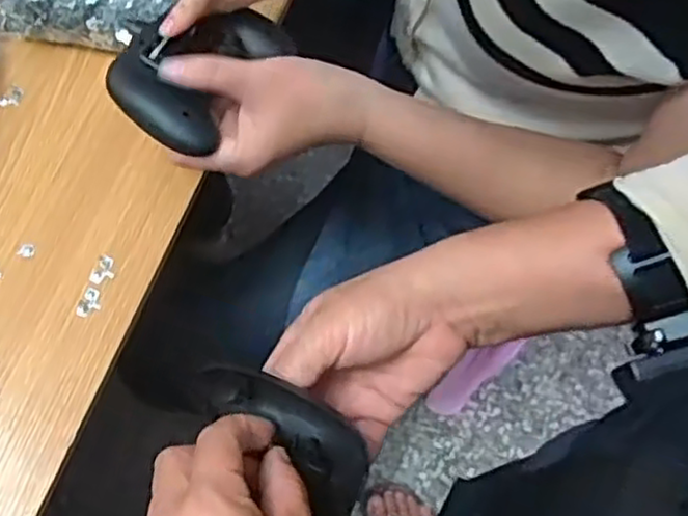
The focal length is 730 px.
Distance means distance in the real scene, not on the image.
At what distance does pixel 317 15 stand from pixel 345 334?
68.2cm

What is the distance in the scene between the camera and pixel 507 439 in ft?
4.311

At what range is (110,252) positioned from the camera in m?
0.507

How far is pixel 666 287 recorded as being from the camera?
1.184ft

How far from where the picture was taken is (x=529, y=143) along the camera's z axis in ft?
1.763

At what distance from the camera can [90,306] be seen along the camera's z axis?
0.488 metres

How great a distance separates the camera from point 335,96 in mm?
464

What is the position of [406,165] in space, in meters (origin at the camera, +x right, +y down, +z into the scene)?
(0.035, -0.060, 0.503)

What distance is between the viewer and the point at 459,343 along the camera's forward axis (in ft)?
1.230

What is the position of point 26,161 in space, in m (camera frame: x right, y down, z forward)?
(-0.246, -0.076, 0.523)

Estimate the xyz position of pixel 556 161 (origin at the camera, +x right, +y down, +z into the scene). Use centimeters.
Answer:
(13.1, -6.3, 53.0)

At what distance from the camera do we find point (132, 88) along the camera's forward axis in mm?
445

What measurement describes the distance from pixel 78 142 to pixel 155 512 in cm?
33.1

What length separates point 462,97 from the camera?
663 millimetres
